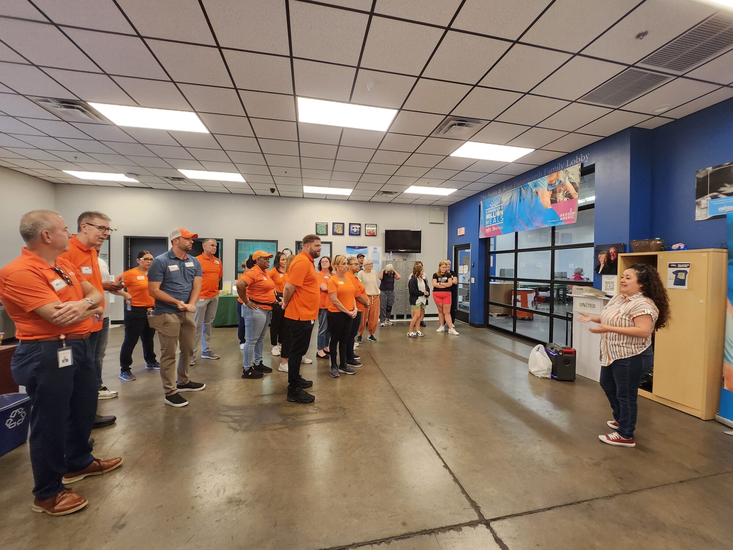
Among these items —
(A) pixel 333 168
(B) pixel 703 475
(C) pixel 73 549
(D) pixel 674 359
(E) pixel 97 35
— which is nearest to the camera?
(C) pixel 73 549

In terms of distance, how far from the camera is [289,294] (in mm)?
2928

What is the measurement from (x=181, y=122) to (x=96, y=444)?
3.78 m

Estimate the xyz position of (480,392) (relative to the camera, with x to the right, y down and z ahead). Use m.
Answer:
(1.32, 1.35, 3.37)

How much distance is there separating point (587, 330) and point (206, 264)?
5357mm

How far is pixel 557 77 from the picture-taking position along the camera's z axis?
113 inches

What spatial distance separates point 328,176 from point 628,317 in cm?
541

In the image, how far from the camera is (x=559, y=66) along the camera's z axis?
2.71 meters

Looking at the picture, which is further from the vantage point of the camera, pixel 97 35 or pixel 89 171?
pixel 89 171

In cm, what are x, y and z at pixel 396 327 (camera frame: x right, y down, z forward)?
(72, 130, 715)

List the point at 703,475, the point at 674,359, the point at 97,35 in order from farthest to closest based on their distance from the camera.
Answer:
the point at 674,359 → the point at 97,35 → the point at 703,475

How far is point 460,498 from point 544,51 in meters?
3.53

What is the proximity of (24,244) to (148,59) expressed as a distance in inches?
297

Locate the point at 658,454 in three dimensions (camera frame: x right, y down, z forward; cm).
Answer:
(227, 139, 228)

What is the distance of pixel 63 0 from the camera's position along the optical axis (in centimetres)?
208

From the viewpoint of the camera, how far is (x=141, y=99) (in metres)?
3.39

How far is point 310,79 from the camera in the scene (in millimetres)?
2959

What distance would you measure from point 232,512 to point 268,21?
133 inches

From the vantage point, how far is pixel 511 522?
1633 mm

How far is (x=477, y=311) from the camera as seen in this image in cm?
738

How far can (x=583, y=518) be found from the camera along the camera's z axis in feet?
5.45

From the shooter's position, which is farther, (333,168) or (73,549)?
(333,168)

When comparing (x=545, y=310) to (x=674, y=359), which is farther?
(x=545, y=310)
